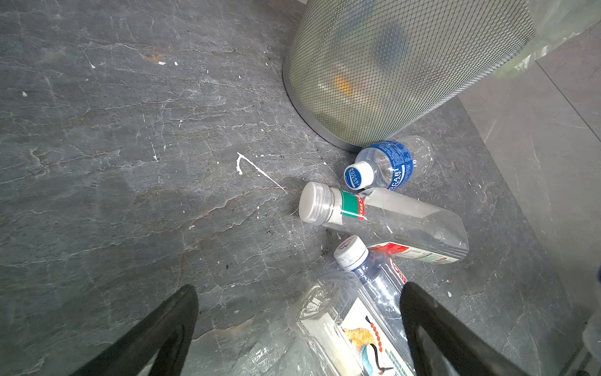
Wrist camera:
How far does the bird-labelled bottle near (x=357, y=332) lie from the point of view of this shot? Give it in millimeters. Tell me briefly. The bird-labelled bottle near (x=357, y=332) sits 150 mm from the camera.
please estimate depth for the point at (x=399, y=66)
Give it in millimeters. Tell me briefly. Measured from the camera, the point at (x=399, y=66) is 207 mm away.
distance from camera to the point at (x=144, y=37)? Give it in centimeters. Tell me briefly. The camera sees the point at (x=144, y=37) at a depth of 23.6 cm.
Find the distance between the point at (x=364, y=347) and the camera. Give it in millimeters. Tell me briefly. Seen from the camera, the point at (x=364, y=347) lies at a depth of 149 mm.
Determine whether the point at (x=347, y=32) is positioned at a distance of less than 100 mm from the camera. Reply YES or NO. NO
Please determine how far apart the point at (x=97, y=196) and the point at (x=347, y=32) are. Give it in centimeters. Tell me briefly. The distance from the point at (x=97, y=196) to the point at (x=347, y=32) is 25.9 cm.
